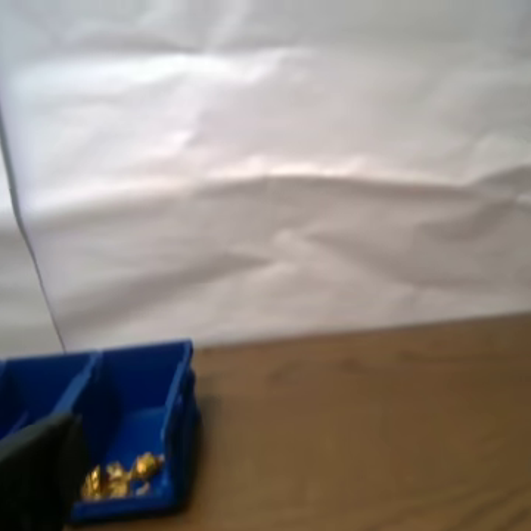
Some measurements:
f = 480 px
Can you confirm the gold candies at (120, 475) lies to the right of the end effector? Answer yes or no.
no
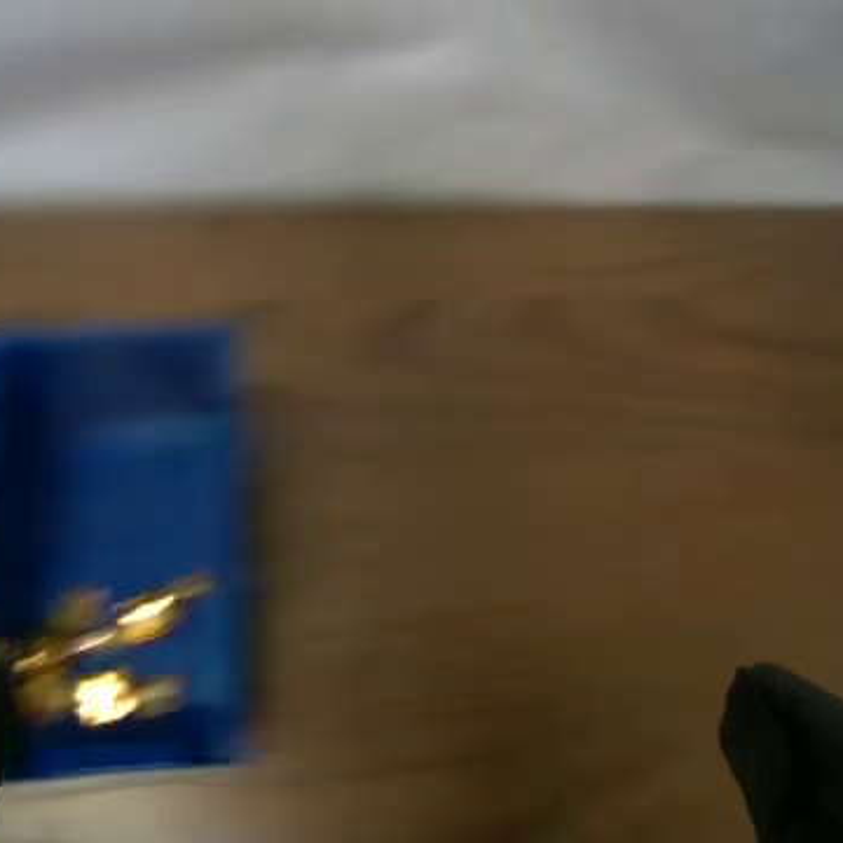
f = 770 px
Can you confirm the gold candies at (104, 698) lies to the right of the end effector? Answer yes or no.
no
